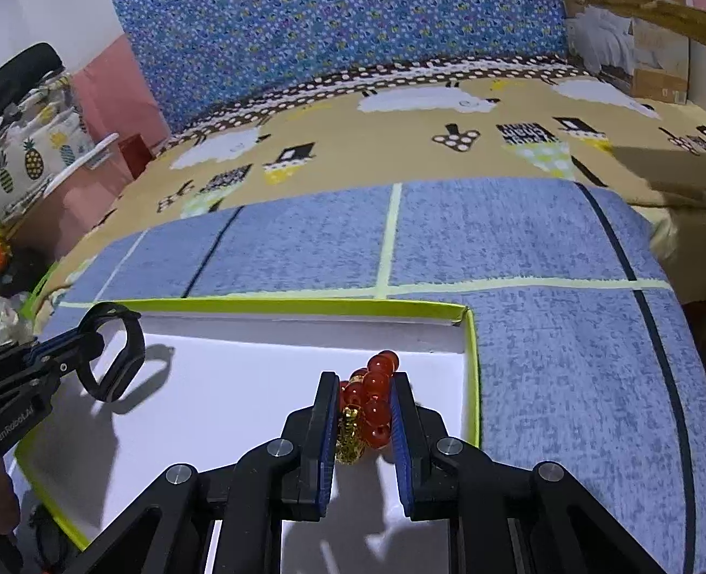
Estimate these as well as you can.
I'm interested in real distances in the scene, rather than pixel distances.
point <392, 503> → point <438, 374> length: 6.2 centimetres
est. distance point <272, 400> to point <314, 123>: 71.9 centimetres
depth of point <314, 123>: 71.9 centimetres
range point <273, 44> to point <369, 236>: 118.8 centimetres
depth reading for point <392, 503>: 11.0 centimetres
